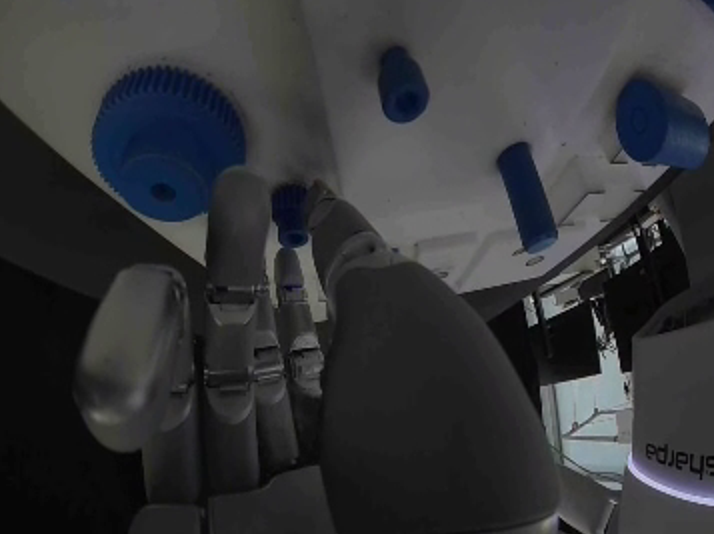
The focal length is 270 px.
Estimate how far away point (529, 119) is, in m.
0.086
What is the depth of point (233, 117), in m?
0.083
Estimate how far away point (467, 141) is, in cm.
9.7
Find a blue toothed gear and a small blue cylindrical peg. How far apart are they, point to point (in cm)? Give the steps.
Blue toothed gear: at (163, 137), depth: about 7.0 cm
Small blue cylindrical peg: at (523, 185), depth: about 9.8 cm
Offset in the image plane: about 13.7 cm
Depth offset = 9.8 - 7.0 = 2.8 cm
Straight-line distance = sqrt(offset in the image plane^2 + depth offset^2) = sqrt(13.7^2 + 2.8^2) = 14.0 cm
